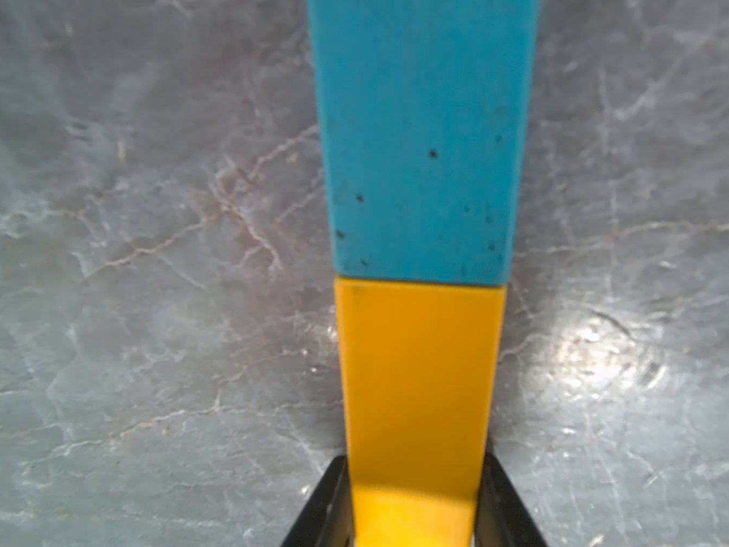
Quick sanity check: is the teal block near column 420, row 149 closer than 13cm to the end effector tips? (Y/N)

Y

